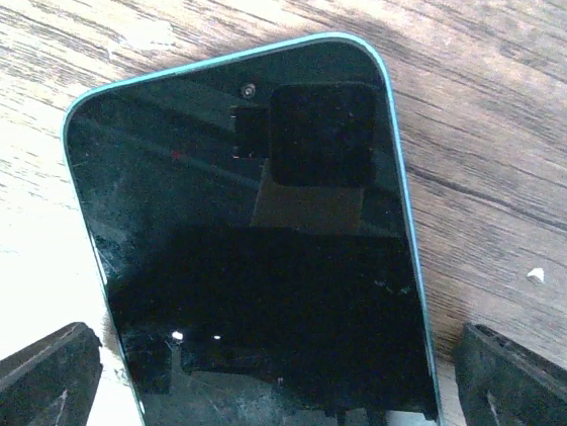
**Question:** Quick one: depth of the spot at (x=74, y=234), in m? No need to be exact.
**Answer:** 0.10

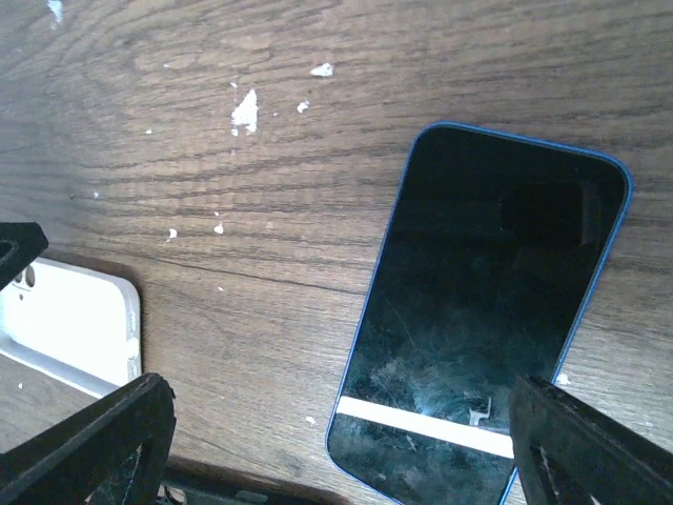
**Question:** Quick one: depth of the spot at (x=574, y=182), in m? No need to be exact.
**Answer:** 0.13

